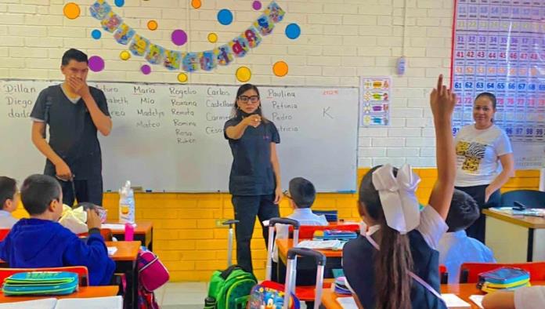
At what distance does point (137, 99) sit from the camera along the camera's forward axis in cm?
450

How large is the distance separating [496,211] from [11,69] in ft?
13.5

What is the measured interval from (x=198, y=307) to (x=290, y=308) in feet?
6.67

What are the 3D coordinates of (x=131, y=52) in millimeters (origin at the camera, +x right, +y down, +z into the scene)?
(-1214, -876, 4484)

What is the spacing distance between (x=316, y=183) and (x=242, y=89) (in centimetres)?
123

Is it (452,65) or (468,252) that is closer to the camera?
(468,252)

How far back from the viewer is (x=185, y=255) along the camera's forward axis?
15.4 feet

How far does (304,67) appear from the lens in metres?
4.70

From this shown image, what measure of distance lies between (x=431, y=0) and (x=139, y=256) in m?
3.52

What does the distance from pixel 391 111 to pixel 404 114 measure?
135 mm

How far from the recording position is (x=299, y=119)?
4.72 meters

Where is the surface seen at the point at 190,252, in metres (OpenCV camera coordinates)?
(-0.74, 0.89, 4.70)

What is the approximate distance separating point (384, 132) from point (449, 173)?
3.27m

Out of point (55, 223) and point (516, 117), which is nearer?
point (55, 223)

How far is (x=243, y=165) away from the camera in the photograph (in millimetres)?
4109

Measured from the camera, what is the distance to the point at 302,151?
4758 mm

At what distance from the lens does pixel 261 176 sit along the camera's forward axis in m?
4.11

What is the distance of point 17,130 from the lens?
4.38 metres

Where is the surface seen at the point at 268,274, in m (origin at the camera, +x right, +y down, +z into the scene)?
(-0.02, 0.64, 2.78)

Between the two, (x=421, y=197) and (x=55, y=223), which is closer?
(x=55, y=223)

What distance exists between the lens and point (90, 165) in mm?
4016
